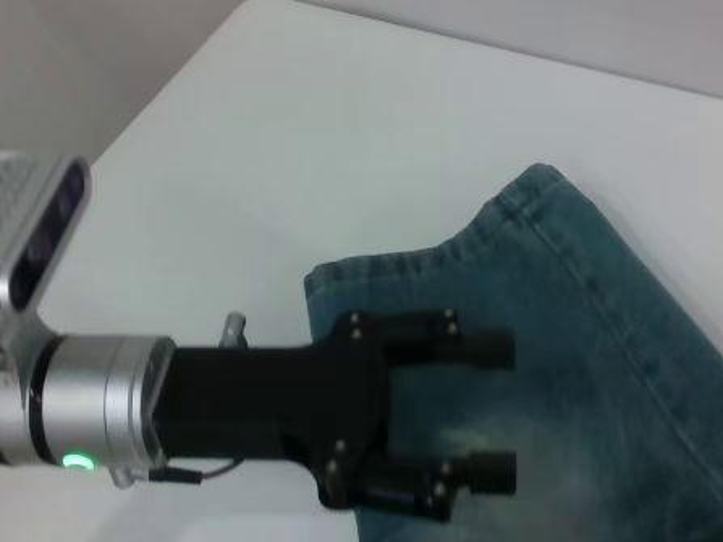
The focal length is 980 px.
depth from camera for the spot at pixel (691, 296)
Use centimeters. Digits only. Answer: 48.1
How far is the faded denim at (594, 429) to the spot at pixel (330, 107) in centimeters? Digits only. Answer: 34.2
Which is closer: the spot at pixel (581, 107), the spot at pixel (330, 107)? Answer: spot at pixel (581, 107)
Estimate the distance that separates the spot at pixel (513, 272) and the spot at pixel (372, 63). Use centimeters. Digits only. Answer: 25.2
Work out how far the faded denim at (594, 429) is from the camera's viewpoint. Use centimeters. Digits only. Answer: 47.0
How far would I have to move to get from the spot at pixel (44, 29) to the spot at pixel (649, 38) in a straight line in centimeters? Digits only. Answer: 81.1
